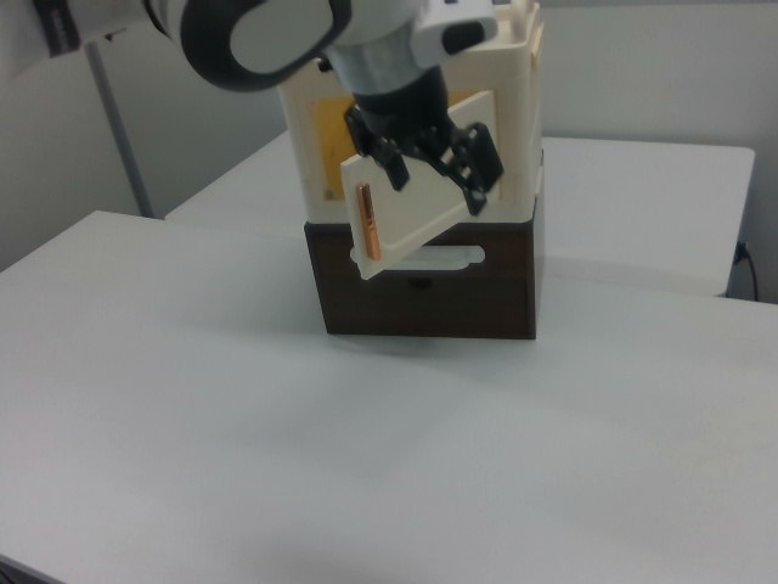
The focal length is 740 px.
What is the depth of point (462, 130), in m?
0.617
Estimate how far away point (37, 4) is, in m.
0.500
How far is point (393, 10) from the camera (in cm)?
51.6
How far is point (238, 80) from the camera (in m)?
0.489
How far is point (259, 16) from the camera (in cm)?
45.7
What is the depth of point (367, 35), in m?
0.523
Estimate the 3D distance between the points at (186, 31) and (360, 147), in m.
0.266
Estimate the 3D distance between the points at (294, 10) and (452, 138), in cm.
19.9
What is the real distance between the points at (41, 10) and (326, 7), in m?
0.199
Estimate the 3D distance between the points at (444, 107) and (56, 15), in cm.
29.6
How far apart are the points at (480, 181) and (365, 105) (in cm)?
12.0
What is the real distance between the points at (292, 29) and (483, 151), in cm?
21.4
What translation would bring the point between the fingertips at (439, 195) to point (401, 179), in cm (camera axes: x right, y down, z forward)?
-3.7, -1.8, 1.6
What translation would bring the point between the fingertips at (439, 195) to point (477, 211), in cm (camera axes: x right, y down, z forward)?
3.3, 1.9, -3.2
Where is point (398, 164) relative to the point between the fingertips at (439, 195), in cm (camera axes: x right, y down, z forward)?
-4.0, -3.0, 0.3
